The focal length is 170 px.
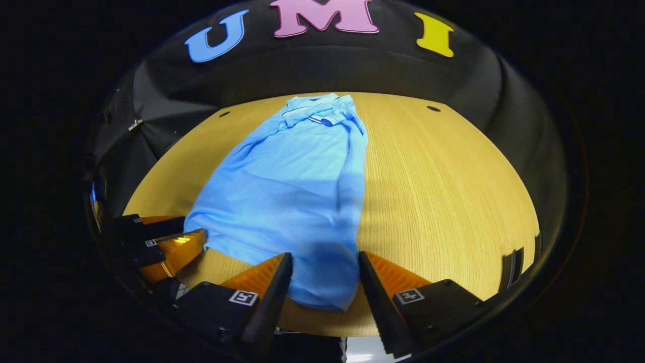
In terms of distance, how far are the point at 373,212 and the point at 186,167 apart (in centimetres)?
43.3

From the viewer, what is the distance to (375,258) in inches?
4.81

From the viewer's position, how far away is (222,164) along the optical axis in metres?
0.26

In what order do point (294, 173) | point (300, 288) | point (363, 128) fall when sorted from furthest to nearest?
point (363, 128), point (294, 173), point (300, 288)

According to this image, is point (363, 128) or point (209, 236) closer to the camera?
point (209, 236)

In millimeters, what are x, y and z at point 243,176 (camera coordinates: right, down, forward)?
(-130, -17, 239)

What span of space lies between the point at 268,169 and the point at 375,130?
23.1 centimetres

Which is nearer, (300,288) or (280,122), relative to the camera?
(300,288)

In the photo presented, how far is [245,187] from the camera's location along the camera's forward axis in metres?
0.22

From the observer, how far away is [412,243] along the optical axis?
14.5 centimetres

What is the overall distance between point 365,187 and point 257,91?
70.4cm

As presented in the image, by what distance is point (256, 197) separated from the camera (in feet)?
0.67

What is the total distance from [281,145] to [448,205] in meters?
0.30

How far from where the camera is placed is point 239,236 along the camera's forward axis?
6.45 inches

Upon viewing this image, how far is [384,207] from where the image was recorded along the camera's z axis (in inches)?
7.14

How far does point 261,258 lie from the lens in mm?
149

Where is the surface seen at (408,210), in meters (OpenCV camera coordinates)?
(0.103, 0.034, 0.174)

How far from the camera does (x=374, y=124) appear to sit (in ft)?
1.08

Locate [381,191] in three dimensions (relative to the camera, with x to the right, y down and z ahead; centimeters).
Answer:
(7.4, 0.9, 19.8)

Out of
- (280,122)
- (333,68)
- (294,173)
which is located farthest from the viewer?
(333,68)

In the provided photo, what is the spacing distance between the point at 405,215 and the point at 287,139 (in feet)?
0.84

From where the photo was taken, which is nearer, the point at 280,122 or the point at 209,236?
the point at 209,236

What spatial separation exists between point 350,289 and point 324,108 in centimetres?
43.1
